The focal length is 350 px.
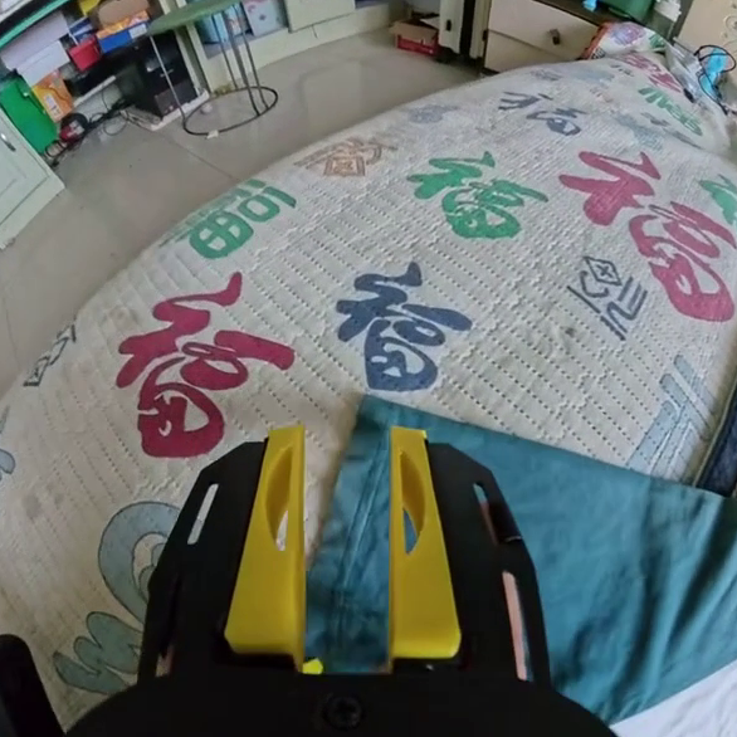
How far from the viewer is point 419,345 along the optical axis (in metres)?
0.271

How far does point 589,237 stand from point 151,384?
0.436 meters

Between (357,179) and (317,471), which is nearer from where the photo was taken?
(317,471)

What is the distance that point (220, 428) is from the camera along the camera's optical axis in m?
0.246

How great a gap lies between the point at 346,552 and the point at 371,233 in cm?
27.0

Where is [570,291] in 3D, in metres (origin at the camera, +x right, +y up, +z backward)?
(0.178, 0.075, -0.291)

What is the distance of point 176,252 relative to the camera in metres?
0.325

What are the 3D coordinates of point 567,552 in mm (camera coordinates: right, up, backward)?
(134, -113, -191)

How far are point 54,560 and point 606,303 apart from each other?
1.766ft

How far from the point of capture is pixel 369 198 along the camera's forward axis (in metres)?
0.348

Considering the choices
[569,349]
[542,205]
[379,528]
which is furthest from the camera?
[542,205]

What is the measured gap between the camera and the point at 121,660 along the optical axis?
0.165 meters

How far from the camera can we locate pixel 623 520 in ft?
0.643

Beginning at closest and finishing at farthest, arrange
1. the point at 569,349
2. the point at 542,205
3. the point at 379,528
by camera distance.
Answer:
the point at 379,528, the point at 569,349, the point at 542,205

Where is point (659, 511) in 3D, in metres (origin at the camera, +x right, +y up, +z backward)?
(0.217, -0.091, -0.196)

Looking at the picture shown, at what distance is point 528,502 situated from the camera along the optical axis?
20.8 cm

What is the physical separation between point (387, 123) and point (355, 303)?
0.306 metres

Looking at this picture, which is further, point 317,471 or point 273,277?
point 273,277

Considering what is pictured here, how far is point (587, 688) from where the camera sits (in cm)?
14.4

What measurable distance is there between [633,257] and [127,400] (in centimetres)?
50.4

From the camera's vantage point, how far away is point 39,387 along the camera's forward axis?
26.8cm

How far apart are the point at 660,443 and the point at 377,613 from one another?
0.255 metres

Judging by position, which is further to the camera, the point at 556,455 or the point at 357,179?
the point at 357,179
